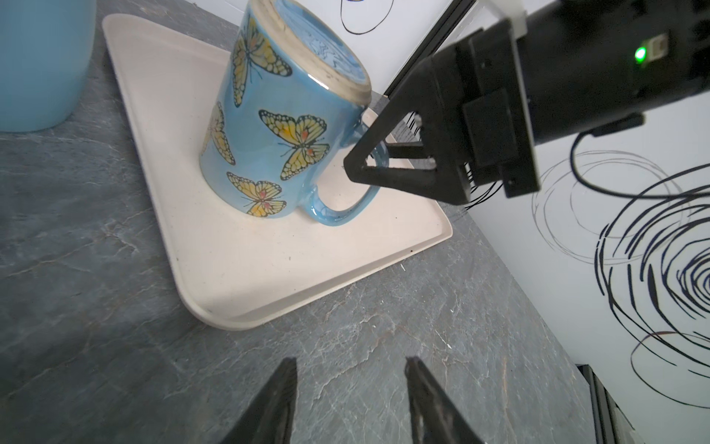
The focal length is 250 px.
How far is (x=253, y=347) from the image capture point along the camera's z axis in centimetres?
14.7

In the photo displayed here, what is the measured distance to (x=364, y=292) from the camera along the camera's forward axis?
8.95 inches

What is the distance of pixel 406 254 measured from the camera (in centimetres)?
29.6

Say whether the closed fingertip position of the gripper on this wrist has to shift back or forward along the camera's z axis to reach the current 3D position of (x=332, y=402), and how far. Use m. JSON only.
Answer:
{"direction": "forward", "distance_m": 0.065}

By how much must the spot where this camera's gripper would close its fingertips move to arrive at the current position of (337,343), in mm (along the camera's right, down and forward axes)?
(-10, 29, 89)

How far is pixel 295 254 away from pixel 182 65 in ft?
0.661

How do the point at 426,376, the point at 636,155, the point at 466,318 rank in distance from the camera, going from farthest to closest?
the point at 636,155 > the point at 466,318 > the point at 426,376

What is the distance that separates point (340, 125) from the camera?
150 mm

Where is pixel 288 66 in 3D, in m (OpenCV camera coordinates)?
(-0.031, -0.073, 0.121)

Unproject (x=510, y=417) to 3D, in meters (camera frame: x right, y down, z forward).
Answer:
(0.166, 0.188, 0.261)

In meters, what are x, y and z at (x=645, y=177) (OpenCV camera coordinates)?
(0.496, -0.078, 0.420)

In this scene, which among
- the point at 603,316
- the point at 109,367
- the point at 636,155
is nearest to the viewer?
the point at 109,367

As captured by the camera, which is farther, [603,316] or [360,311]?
[603,316]

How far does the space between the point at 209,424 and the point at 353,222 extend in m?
0.189

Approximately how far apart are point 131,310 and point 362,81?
0.552 feet

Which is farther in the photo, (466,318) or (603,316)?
(603,316)

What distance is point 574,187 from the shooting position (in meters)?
0.478

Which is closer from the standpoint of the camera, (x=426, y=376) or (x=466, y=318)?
(x=426, y=376)

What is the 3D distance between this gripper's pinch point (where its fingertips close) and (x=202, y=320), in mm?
86

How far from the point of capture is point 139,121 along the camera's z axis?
6.86 inches

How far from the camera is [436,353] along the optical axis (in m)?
0.243

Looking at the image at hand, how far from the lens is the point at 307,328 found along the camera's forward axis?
175mm

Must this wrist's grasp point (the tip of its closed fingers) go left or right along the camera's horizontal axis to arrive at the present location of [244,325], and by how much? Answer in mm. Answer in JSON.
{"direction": "left", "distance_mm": 58}

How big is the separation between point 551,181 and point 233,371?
612 mm

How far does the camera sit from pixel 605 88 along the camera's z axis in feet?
0.327

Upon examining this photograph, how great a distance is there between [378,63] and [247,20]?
549 mm

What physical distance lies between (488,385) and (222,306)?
0.911ft
